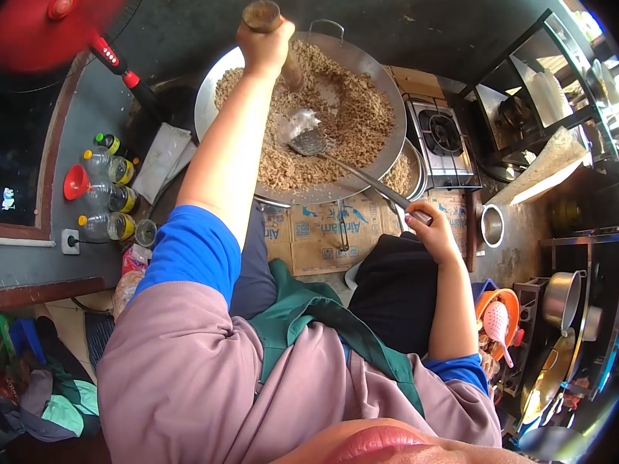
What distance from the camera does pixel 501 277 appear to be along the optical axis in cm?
98.8

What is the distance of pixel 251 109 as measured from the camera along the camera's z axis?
0.269 metres

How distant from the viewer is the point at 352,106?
0.660 m

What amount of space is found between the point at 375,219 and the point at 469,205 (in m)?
0.507

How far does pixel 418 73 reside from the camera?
994mm

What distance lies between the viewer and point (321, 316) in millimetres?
286

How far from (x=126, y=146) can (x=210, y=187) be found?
2.965 ft

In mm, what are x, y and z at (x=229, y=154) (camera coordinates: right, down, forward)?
(-97, -95, 269)

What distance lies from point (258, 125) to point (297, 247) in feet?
1.970

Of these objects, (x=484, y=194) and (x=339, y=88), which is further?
(x=484, y=194)

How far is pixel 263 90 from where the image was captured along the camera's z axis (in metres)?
0.270

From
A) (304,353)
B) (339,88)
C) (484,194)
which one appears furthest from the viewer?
(484,194)

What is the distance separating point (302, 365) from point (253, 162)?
25.3cm

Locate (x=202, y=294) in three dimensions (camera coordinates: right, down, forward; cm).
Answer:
(-8.9, 5.3, 18.1)

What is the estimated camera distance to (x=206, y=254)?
0.214 metres

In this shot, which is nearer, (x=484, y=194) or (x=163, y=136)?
(x=163, y=136)

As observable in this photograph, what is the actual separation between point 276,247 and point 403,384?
2.261 feet

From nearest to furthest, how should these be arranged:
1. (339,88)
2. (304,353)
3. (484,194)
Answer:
(304,353)
(339,88)
(484,194)

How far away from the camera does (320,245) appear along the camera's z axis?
86.3cm

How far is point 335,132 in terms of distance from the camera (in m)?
0.726

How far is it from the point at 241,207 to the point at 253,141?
0.292 feet

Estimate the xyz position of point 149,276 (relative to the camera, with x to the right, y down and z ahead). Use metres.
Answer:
(-0.144, 0.041, 0.179)
